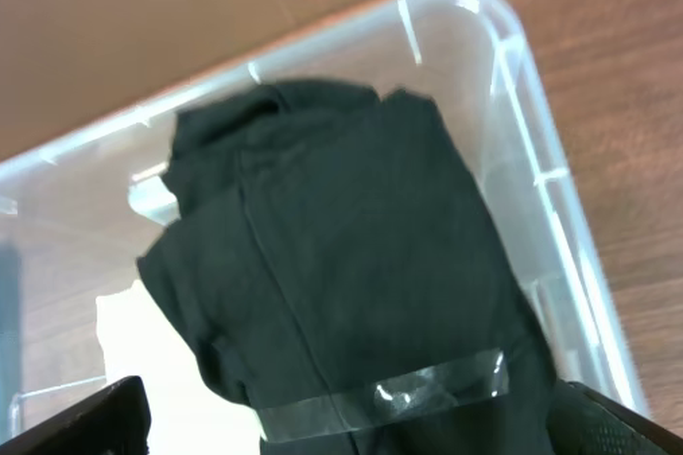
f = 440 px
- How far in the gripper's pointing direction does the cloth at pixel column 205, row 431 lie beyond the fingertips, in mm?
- 131 millimetres or so.
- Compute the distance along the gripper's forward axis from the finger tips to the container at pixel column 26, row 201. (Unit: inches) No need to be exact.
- Roughly 5 inches ahead of the tips.
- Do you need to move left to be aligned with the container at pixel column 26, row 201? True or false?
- true
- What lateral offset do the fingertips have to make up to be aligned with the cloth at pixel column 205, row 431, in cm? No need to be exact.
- My estimate is 10 centimetres to the left.
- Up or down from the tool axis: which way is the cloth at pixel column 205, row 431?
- Move down.
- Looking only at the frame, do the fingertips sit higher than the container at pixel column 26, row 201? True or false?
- False.
